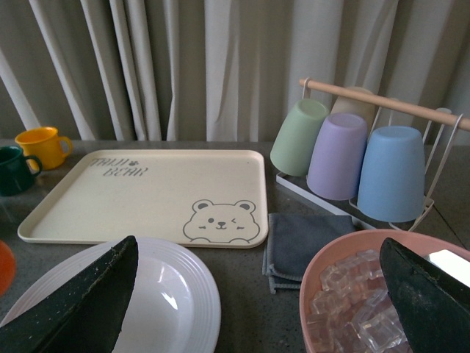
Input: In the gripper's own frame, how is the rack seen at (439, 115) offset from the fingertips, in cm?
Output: 24.6 cm right / 4.2 cm down / 27.8 cm forward
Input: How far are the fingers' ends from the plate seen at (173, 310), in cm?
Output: 26.8 cm
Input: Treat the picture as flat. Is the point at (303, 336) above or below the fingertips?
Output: below
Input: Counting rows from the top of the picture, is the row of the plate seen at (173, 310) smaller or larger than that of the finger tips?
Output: larger
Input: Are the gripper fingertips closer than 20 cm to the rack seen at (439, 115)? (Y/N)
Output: N
